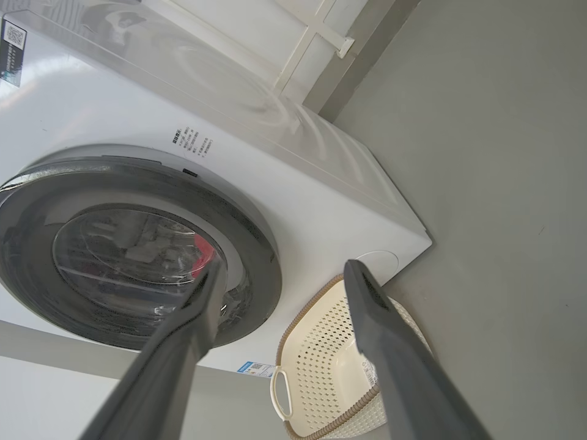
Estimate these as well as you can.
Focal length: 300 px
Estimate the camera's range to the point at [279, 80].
1260 mm
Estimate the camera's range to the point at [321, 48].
1280 mm
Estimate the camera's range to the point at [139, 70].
377 mm
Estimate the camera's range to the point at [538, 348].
399 mm
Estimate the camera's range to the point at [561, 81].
527 mm
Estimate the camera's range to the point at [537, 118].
539 mm
